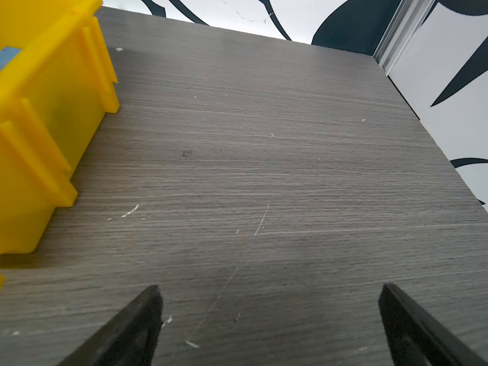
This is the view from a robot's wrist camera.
Q: sideways + vertical offset from gripper axis to the yellow bin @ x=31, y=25
In centimeters, please. Return JSON. Positive means right and up.
A: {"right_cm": -18.0, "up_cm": 10.1}
Q: How far is it, along the gripper's heading, from the fingertips to the yellow bin (centimeters)? Return JSON.
A: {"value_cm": 13.8}
